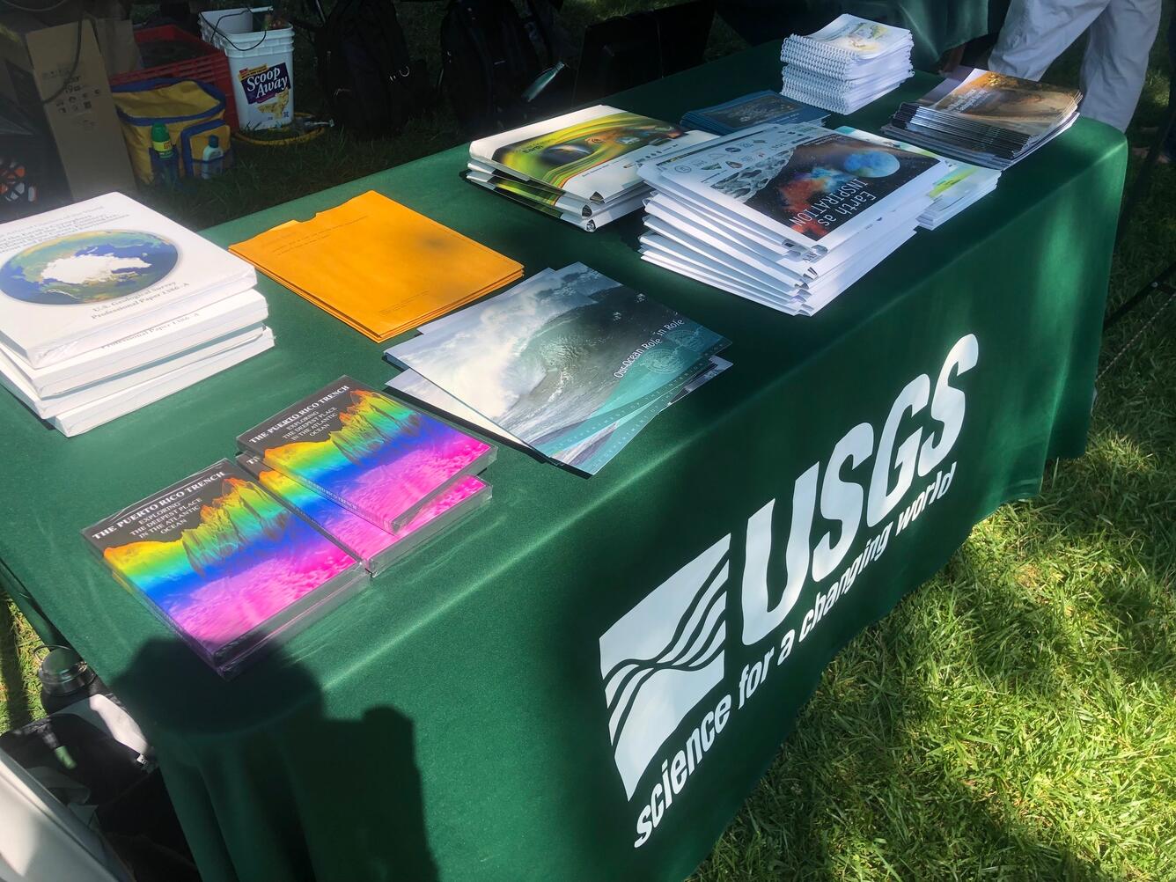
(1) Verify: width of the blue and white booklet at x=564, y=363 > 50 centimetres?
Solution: no
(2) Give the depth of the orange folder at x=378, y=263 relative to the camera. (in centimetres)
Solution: Approximately 158.7 centimetres.
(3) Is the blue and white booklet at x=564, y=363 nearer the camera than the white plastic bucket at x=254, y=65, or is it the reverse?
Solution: It's the blue and white booklet.
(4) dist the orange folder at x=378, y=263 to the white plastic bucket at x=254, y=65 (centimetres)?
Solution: Best guess: 174.9 centimetres.
